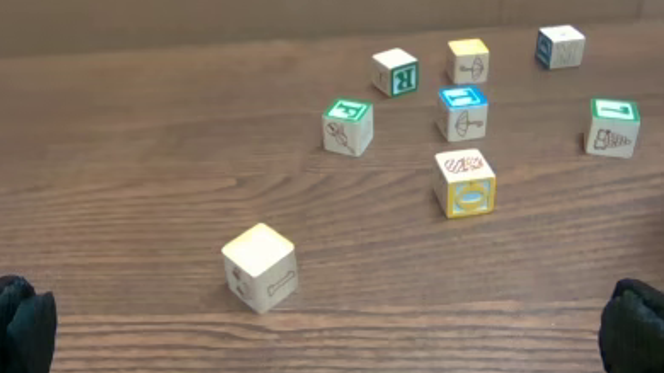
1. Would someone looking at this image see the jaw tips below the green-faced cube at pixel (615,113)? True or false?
true
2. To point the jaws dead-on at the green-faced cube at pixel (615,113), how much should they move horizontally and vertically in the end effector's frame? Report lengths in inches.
right: 8.5 in; down: 3.8 in
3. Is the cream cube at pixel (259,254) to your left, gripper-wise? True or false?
true
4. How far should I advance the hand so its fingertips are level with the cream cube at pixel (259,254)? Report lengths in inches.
6.4 in
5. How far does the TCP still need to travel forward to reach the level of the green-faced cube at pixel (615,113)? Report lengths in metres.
0.276 m
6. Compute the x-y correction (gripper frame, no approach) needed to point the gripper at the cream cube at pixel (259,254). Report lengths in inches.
left: 1.0 in; down: 4.9 in
